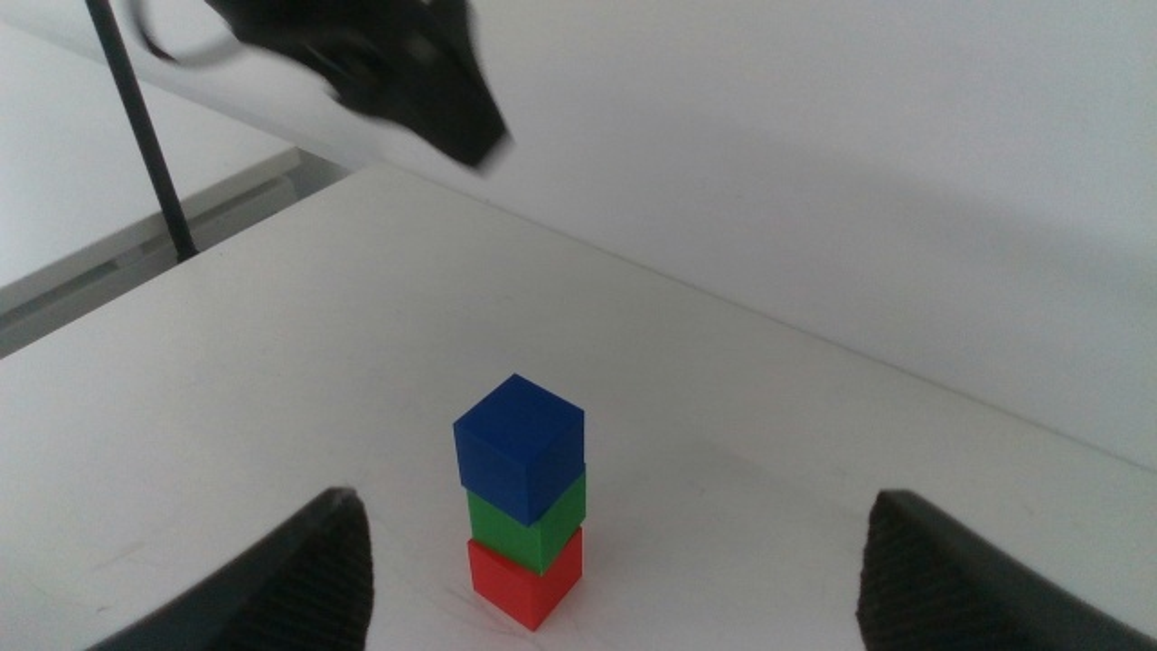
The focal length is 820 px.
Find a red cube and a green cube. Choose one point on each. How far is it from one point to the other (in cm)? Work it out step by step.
Red cube: pixel (525, 594), depth ≈ 48.1 cm
Green cube: pixel (532, 543), depth ≈ 44.9 cm
Difference across the image ≈ 3.8 cm
Depth difference = 48.1 - 44.9 = 3.2 cm
Distance = √(difference across the image² + depth difference²) = √(3.8² + 3.2²) = 5.0 cm
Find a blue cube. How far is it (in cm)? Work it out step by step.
Position in the image: (519, 431)
Opposite edges: (474, 493), (564, 402)
Size in pixels = √((564 - 474)² + (493 - 402)²) = 128 px
Physical size ≈ 7.1 cm
Distance = focal length × physical size / size in pixels = 820 × 7.1 / 128 = 45.5 cm
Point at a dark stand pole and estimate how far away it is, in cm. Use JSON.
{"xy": [178, 223], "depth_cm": 81.2}
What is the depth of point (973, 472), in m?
0.592
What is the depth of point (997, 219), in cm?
56.8
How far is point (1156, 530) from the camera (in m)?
0.559
